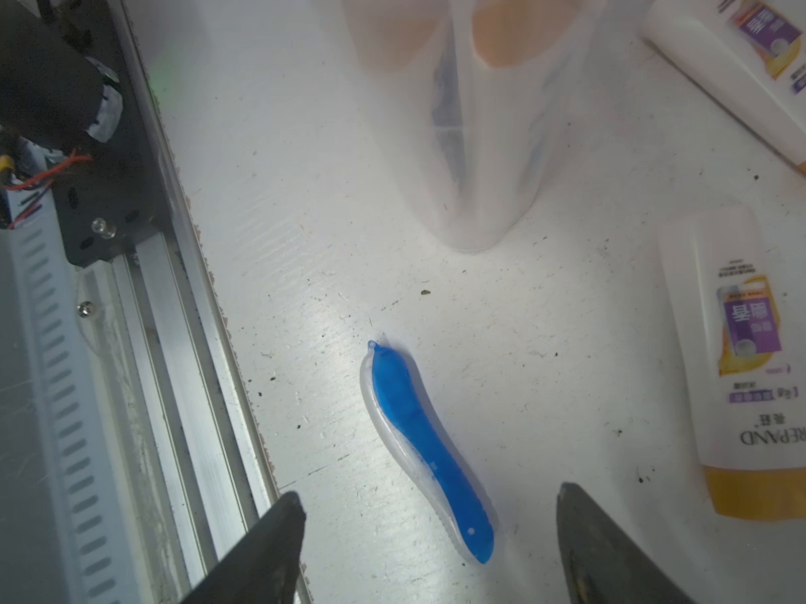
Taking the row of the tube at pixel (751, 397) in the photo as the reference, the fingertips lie below it.
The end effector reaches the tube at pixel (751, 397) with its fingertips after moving 13 cm right, 0 cm up and 4 cm forward.
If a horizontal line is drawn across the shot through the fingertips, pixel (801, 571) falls below it.
